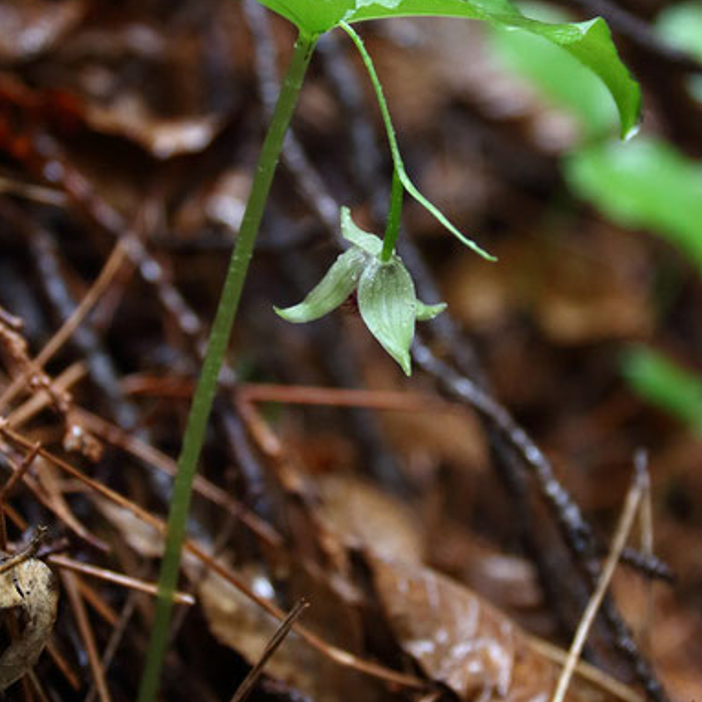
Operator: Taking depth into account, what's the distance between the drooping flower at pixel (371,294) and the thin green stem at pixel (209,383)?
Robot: 2.6 cm.
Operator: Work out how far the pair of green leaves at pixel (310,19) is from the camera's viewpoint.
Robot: 15.5 cm.
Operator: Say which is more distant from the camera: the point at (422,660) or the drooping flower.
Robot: The point at (422,660).
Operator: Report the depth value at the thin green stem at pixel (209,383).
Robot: 17.2 cm.
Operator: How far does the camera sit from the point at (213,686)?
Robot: 20.0 cm.
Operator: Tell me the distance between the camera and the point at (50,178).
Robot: 25.2 cm.
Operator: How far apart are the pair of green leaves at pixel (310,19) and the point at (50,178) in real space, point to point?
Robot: 11.0 cm.
